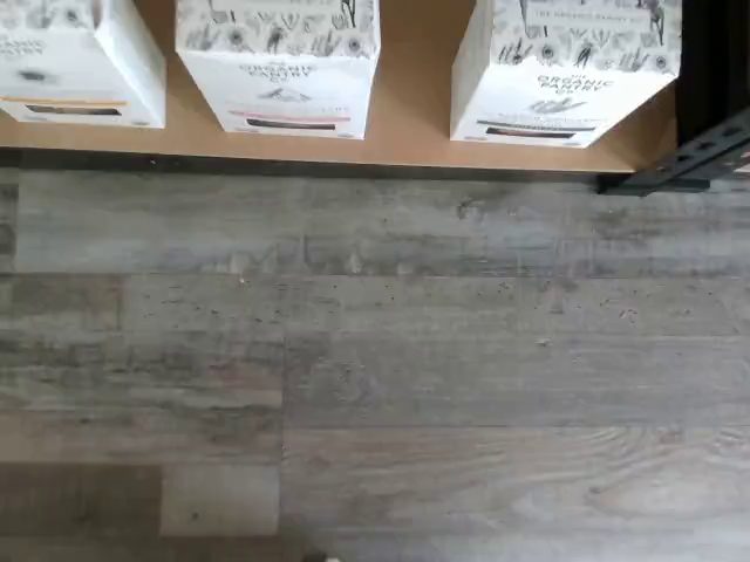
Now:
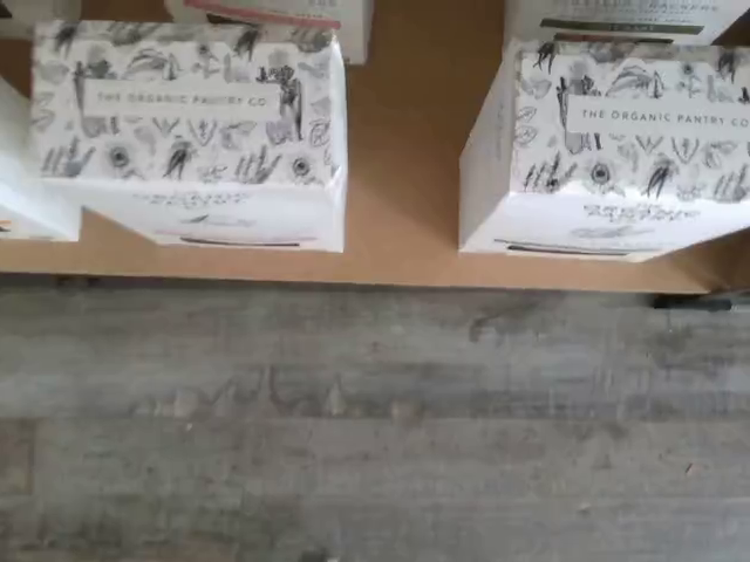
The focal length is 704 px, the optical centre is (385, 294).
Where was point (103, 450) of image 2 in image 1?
[177, 297]
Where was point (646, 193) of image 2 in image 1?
[576, 65]
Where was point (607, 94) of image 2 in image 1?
[551, 1]
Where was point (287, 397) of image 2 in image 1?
[317, 259]
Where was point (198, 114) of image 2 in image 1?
[287, 8]
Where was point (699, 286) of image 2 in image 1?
[628, 166]
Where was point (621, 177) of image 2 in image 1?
[560, 54]
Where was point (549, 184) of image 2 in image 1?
[514, 58]
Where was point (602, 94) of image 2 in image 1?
[548, 1]
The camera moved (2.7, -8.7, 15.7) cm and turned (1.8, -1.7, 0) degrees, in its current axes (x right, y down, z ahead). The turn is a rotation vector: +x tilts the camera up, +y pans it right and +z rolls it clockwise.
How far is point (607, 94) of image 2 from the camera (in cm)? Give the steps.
Match in image 1: (551, 1)
Lens distortion: small
With the camera's turn undone = (551, 1) rotated by (-1.8, 1.7, 0) degrees = (571, 25)
Shift in y = 25 - 94 = -69 px
Pixels from centre = 25 - 294 = -269 px
Depth = (focal length × move down - pixels from centre × move ahead) / shift = (704 × (-8.7) - (-269) × 15.7) / (-69) = (-6124.8 - (-4223.3)) / (-69) = -1901.5 / (-69) = 27.6 cm
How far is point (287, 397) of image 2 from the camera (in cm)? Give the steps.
Match in image 1: (317, 259)
Lens distortion: small
With the camera's turn undone = (317, 259) rotated by (-1.8, 1.7, 0) degrees = (338, 281)
Shift in y = 281 - 397 = -116 px
Pixels from centre = 281 - 294 = -13 px
Depth = (focal length × move down - pixels from centre × move ahead) / shift = (704 × (-8.7) - (-13) × 15.7) / (-116) = (-6124.8 - (-204.1)) / (-116) = -5920.7 / (-116) = 51.0 cm
